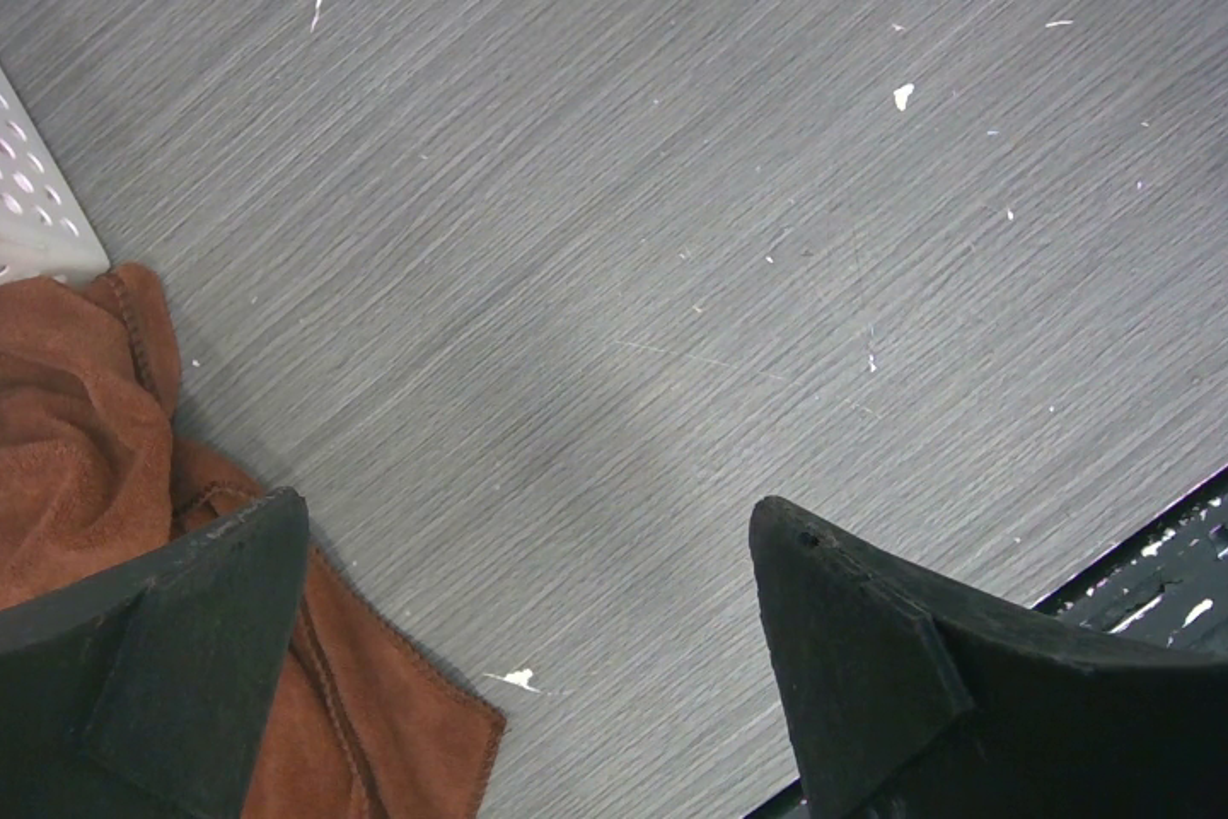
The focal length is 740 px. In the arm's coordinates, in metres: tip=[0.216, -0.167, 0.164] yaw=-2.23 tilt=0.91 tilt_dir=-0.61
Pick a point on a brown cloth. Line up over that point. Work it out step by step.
Brown cloth: pixel (9, 476)
Where the gripper would land: (557, 470)
Gap right in the image: about -0.180 m
Gap up in the image: about 0.001 m
Image right, in the arm's axes = (cos(yaw), sin(yaw)) = (cos(-2.23), sin(-2.23)) = (-0.612, -0.790)
Image up, in the arm's axes = (-sin(yaw), cos(yaw)) = (0.790, -0.612)
Move = gap right * image right + gap up * image up = -0.180 * (-0.612, -0.790) + 0.001 * (0.790, -0.612) = (0.111, 0.142) m
New position = tip + move = (0.216, -0.167) + (0.111, 0.142) = (0.327, -0.025) m
Length of the move = sqrt(0.111^2 + 0.142^2) = 0.180 m
Already lined up (within 0.02 m)? 0.180 >= 0.02, so no
